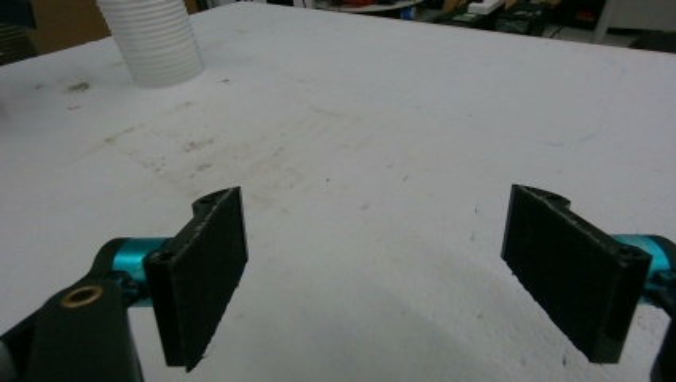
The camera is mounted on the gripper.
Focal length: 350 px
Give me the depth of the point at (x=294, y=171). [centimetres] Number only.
21.2
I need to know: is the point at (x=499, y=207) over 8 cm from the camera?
yep
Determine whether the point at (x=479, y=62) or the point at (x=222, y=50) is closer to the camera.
point at (x=479, y=62)
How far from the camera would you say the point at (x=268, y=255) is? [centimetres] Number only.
16.2
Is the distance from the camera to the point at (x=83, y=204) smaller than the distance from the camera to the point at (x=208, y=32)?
yep
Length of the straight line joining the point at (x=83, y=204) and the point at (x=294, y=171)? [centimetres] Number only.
12.5
